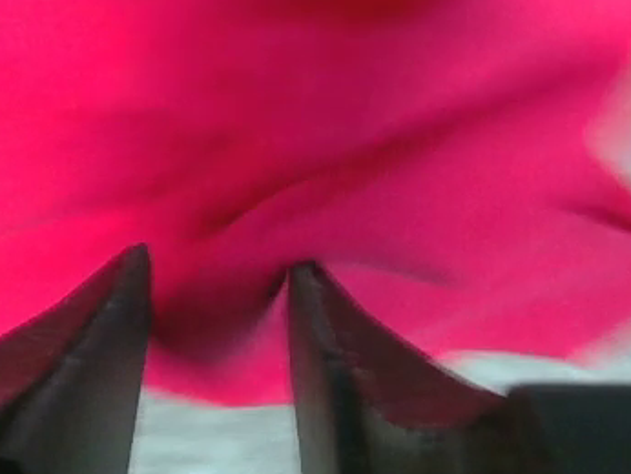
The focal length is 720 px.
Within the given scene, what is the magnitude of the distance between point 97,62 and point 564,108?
0.138 metres

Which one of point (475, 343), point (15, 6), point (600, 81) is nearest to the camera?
point (15, 6)

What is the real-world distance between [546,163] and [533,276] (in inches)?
1.65

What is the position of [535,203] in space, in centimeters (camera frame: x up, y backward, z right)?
(1.1, -23.0, 6.8)

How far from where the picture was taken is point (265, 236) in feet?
0.667

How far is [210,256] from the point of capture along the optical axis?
0.671ft

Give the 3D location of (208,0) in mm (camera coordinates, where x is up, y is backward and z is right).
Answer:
(62, -181, -28)

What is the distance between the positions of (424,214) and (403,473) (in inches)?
6.62

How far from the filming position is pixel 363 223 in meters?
0.209

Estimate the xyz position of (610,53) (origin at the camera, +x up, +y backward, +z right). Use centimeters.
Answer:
(5.6, -22.3, 8.9)

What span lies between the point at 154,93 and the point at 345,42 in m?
0.054

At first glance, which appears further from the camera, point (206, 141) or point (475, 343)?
point (475, 343)

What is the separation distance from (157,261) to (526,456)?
0.587ft

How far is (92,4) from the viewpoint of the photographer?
174 mm

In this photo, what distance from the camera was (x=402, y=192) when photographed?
209 mm

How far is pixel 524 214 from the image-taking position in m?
0.229

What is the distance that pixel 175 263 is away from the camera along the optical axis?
0.206 m

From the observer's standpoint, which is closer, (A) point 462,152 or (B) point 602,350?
(A) point 462,152

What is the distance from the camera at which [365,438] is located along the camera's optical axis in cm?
6.3

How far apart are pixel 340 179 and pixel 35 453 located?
14.3 cm

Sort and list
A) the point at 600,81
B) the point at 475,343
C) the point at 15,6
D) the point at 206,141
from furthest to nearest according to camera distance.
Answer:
the point at 475,343, the point at 600,81, the point at 206,141, the point at 15,6

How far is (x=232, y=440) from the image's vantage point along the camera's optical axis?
0.280m

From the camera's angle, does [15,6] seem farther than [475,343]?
No
